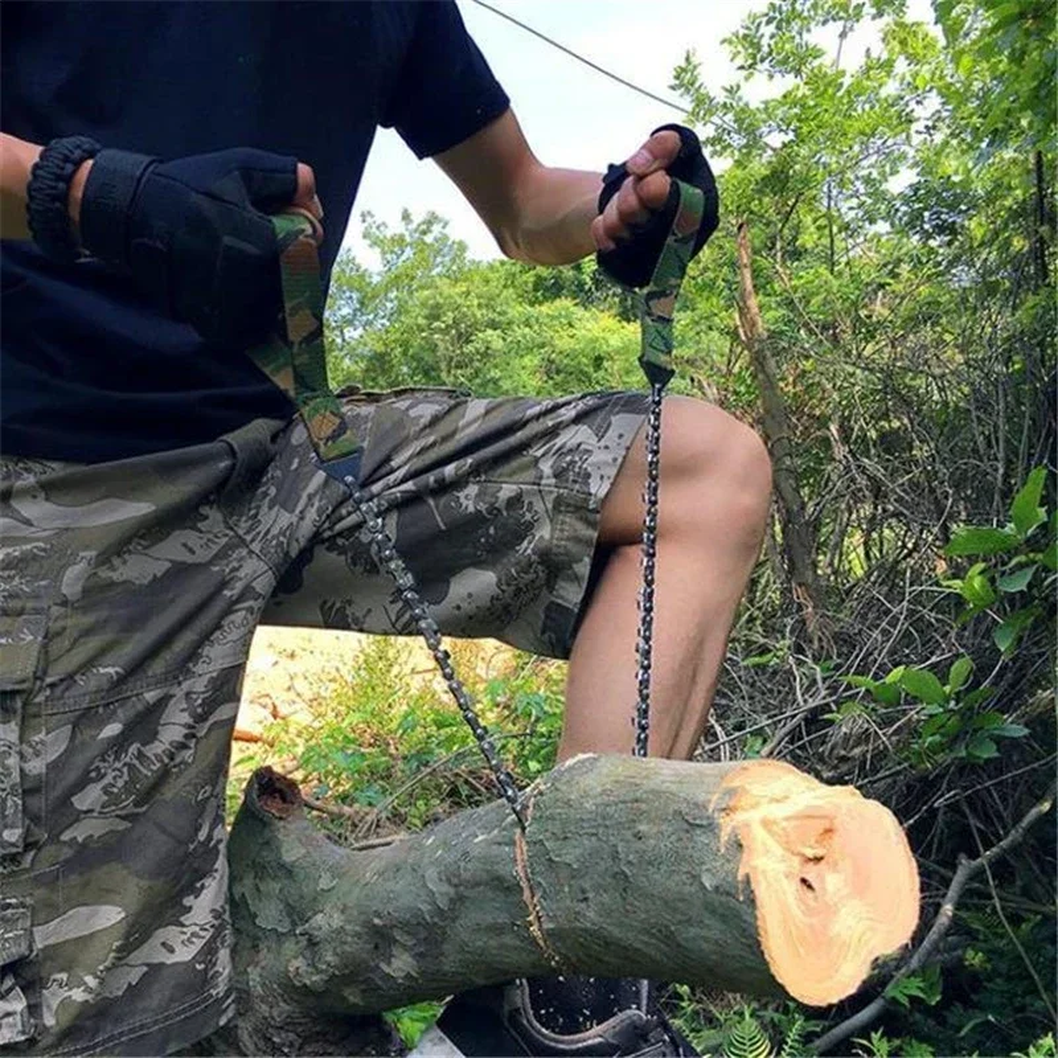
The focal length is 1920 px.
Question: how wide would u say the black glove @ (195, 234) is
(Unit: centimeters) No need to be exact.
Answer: roughly 12 cm

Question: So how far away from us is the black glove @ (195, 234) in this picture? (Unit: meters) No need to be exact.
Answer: roughly 1.23 m

